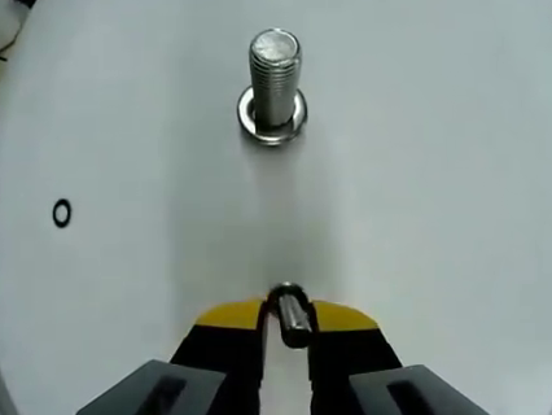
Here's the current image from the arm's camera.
is the spot at (x=272, y=389) closer than 3 inches to the camera
Return a boolean.
Answer:
false
Need the farther of the large bolt near (x=274, y=96) and the spot at (x=385, y=13) from the camera.
Answer:
the spot at (x=385, y=13)
Which lies at the greater depth: the spot at (x=355, y=288) or the spot at (x=474, y=14)?
Answer:
the spot at (x=474, y=14)
How far back from the lens is the spot at (x=399, y=11)?
Answer:
about 6.4 inches
Does the spot at (x=380, y=56) lie beyond 10 inches of the camera? Return a boolean.
Answer:
false
